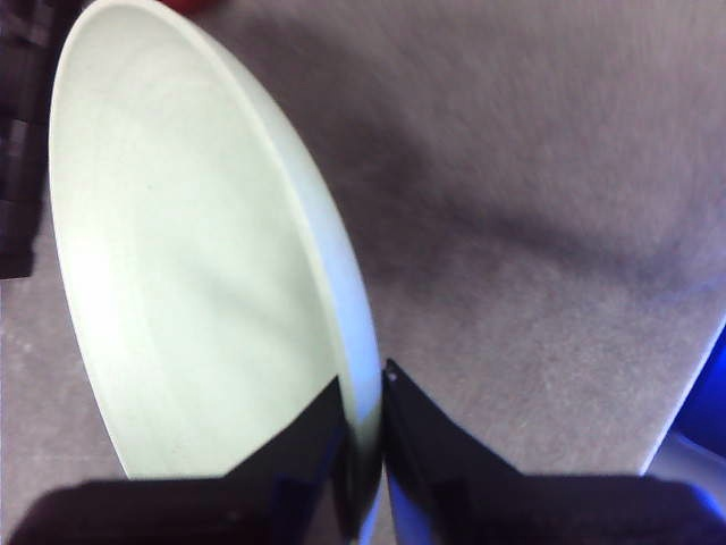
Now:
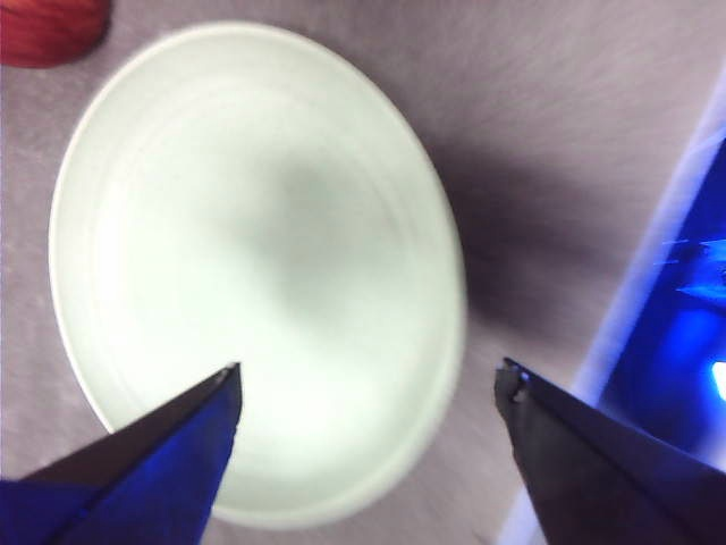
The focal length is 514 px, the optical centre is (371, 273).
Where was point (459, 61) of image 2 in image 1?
[613, 23]
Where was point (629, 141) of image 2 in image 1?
out of view
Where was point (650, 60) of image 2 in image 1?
out of view
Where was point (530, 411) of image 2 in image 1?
on the gripper
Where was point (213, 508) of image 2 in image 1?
on the gripper
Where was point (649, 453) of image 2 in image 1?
on the gripper
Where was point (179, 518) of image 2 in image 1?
on the gripper
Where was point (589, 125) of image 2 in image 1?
out of view
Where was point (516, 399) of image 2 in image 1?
on the gripper
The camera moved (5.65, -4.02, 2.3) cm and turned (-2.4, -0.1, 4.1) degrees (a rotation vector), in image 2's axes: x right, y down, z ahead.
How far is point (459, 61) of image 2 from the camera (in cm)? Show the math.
Same point in image 1: (613, 23)
Lens distortion: small
Without the rotation = (613, 23) rotated by (2.4, 0.1, -4.1) degrees = (600, -22)
Parallax in x = 600 - 459 = 141 px
Pixels from centre = 600 - 371 = 229 px
Depth = (focal length × move right - pixels from centre × move ahead) / parallax = (514 × 5.65 - 229 × 2.3) / 141 = (2904.1 - 526.7) / 141 = 2377.4 / 141 = 16.9 cm
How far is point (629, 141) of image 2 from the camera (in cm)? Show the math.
Same point in image 1: out of view, so can't triangulate
Depth by eye ≈ 15.3 cm
